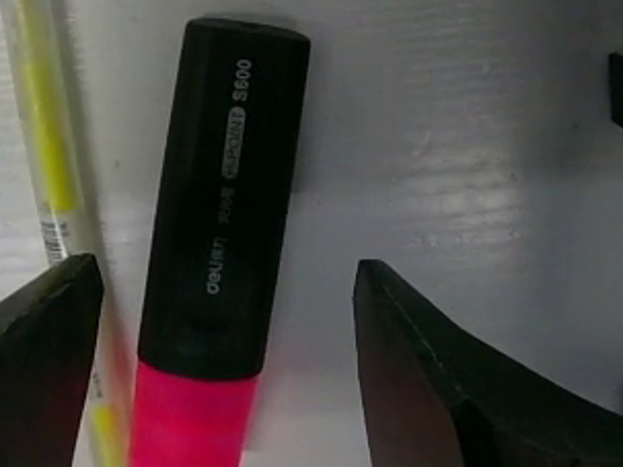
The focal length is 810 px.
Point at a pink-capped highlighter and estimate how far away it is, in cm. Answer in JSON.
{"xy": [233, 128], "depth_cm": 15.2}
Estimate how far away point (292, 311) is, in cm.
18.0
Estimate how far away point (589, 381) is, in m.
0.188
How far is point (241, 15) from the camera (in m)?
0.156
